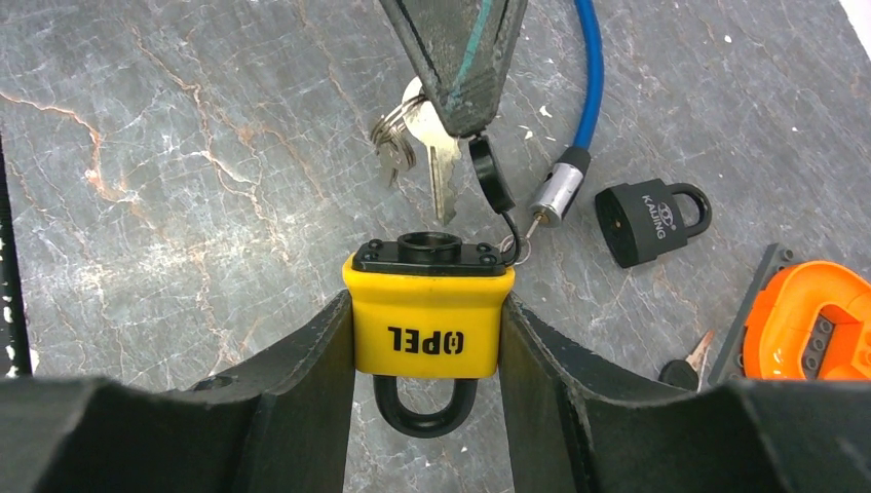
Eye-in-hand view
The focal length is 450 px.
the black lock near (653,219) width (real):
5.1 cm
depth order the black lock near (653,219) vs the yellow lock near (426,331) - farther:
the black lock
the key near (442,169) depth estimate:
12.0 cm
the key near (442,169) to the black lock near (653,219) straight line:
23.5 cm
